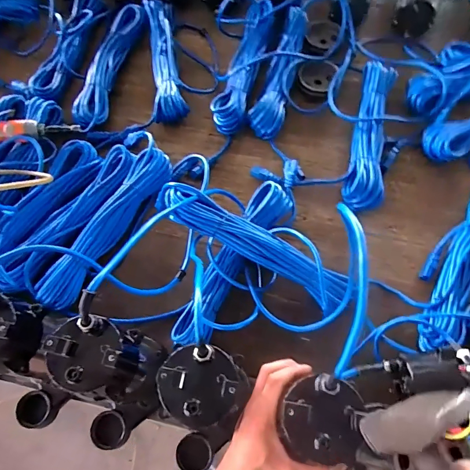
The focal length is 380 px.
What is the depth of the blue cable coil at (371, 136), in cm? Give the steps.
Edges: (383, 64), (356, 212)
Actual size ≈ 30.0 cm
Apparent size = sqrt((383 - 356)^2 + (212 - 64)^2) = 150 px
Distance from the camera = focal length * actual size / apparent size = 380 * 30.0 / 150 = 76.0 cm
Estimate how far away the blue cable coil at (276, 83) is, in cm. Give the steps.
Edges: (305, 12), (257, 137)
Actual size ≈ 29.0 cm
Apparent size = sqrt((305 - 257)^2 + (137 - 12)^2) = 134 px
Distance from the camera = focal length * actual size / apparent size = 380 * 29.0 / 134 = 82.2 cm
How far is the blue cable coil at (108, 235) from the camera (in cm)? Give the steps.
Edges: (164, 153), (45, 306)
Actual size ≈ 35.7 cm
Apparent size = sqrt((164 - 45)^2 + (306 - 153)^2) = 194 px
Distance from the camera = focal length * actual size / apparent size = 380 * 35.7 / 194 = 69.9 cm
